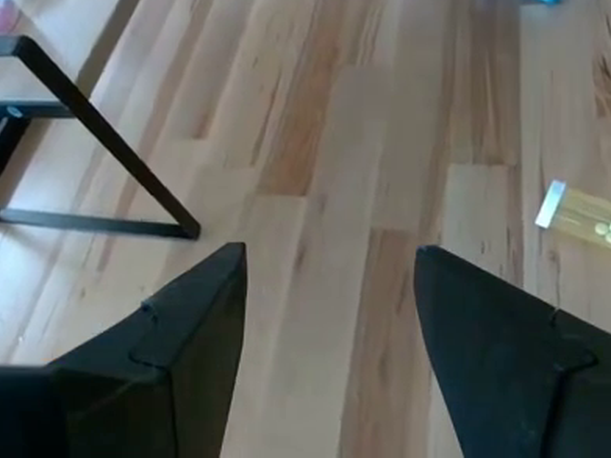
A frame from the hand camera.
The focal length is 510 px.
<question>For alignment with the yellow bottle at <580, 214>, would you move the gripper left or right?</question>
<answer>Right, judging by the image.</answer>
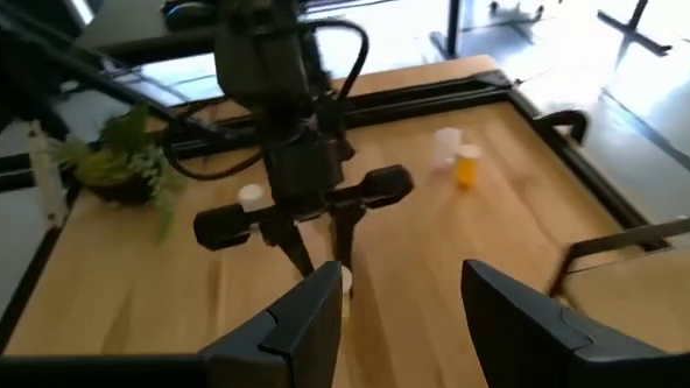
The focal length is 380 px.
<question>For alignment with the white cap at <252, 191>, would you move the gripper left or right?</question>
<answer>Left, judging by the image.</answer>
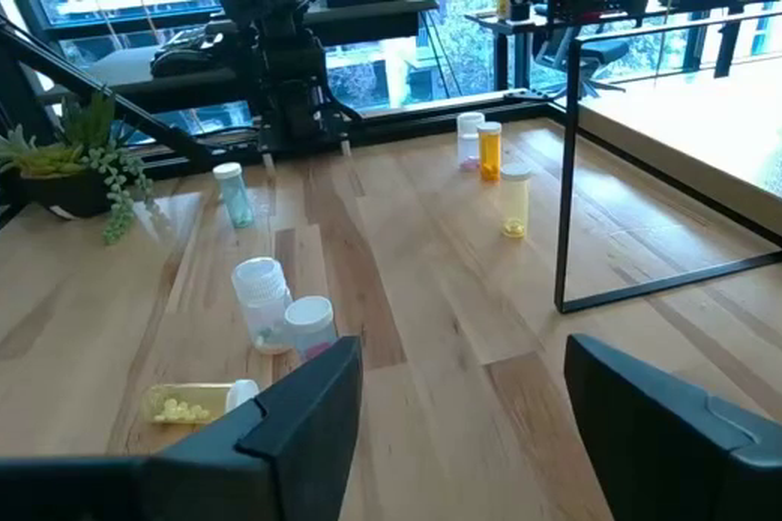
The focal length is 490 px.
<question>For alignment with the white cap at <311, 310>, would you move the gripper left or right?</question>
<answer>Left, judging by the image.</answer>
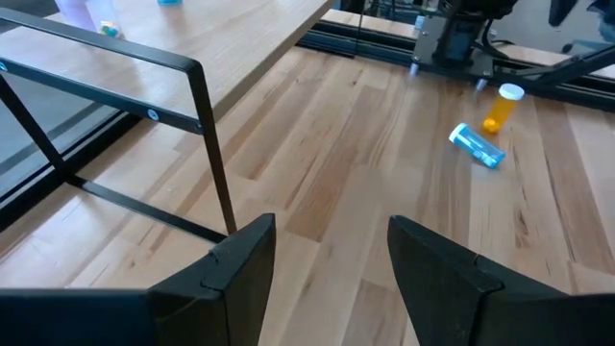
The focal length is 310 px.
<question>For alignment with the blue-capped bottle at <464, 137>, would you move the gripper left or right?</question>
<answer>Right, judging by the image.</answer>
